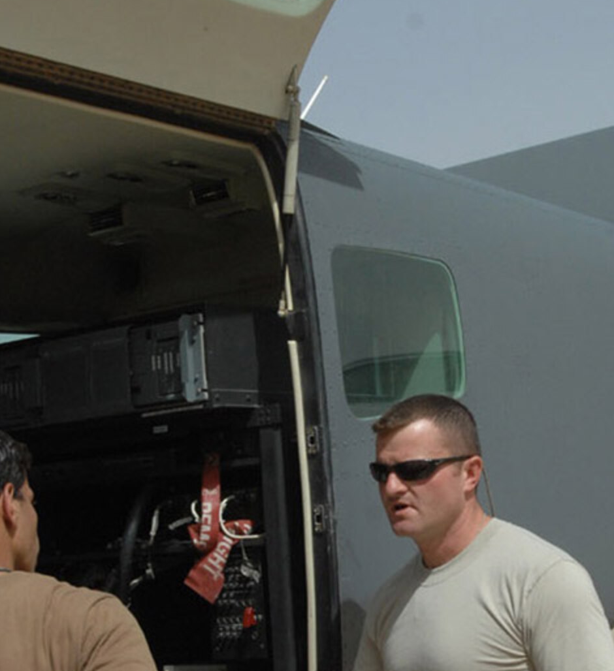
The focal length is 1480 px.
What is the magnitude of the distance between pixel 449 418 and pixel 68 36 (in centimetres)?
131

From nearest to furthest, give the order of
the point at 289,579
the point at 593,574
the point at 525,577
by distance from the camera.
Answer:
the point at 525,577 → the point at 289,579 → the point at 593,574

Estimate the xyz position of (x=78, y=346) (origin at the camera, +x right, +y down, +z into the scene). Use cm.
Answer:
(-76, 4, 493)

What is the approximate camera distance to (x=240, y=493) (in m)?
4.76

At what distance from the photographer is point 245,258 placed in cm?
557

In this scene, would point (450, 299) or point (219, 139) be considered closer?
point (219, 139)

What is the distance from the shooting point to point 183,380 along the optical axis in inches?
179

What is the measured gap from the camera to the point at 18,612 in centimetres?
248

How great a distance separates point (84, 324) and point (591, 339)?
205 cm

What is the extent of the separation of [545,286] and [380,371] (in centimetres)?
106

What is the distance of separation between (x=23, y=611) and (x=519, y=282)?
3128 millimetres

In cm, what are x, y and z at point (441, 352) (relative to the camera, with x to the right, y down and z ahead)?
(45, 6, 491)

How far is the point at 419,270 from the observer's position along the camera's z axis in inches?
192

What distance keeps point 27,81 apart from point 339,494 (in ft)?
4.79

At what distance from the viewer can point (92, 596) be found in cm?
254

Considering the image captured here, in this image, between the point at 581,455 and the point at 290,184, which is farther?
the point at 581,455

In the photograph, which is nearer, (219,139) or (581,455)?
(219,139)

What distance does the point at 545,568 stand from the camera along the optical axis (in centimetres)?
300

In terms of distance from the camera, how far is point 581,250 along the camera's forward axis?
5.66 m

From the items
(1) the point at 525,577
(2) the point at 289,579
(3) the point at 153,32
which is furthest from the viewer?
(2) the point at 289,579

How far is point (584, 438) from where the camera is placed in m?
5.39

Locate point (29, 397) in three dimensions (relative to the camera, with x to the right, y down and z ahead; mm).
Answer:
(-947, 214, 5085)

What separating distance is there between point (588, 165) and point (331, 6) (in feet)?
10.8
